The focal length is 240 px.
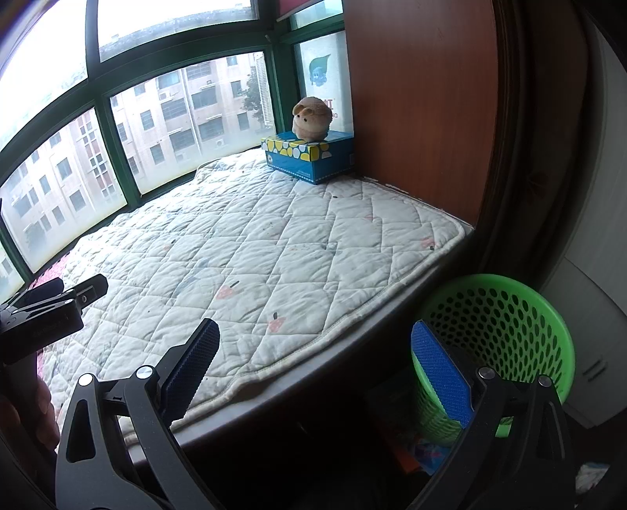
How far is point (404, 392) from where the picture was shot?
1.353 feet

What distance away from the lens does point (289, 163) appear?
53.9 cm

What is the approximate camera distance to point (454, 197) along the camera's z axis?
350 mm

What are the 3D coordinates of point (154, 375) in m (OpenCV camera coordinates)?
(-0.056, 0.043, 0.063)

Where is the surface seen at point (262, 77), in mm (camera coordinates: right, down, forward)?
(-193, -645, 698)

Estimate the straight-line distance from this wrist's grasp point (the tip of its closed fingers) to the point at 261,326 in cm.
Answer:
14.4

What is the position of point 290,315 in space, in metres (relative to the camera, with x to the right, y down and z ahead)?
(-0.028, 0.068, 0.260)

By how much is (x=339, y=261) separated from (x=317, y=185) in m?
0.247

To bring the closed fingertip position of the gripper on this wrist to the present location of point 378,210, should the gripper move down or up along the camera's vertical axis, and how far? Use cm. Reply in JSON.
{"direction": "up", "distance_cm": 11.1}

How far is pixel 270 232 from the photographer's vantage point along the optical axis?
392 millimetres

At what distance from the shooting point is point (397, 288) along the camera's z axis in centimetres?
27.0

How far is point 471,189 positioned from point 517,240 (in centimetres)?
40.4

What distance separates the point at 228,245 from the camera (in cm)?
38.1

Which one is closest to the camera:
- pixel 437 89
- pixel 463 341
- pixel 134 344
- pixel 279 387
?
pixel 279 387

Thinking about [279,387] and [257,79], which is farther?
[257,79]

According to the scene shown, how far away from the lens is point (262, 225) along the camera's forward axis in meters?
0.412

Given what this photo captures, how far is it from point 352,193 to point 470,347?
400mm

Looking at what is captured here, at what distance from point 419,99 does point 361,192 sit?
0.703 feet

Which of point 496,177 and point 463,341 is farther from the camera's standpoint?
point 463,341

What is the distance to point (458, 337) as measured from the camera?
1.281ft

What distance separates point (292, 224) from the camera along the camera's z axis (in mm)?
402

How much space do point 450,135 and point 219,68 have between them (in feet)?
2.489

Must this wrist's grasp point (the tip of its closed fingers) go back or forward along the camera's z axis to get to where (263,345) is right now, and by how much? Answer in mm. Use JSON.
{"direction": "forward", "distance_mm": 105}

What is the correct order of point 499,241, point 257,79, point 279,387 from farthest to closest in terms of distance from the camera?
point 257,79 → point 499,241 → point 279,387

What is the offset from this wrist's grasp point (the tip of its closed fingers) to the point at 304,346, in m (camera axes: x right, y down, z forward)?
(-0.013, 0.057, 0.103)

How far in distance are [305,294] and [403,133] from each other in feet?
1.063

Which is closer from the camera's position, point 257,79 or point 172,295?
point 172,295
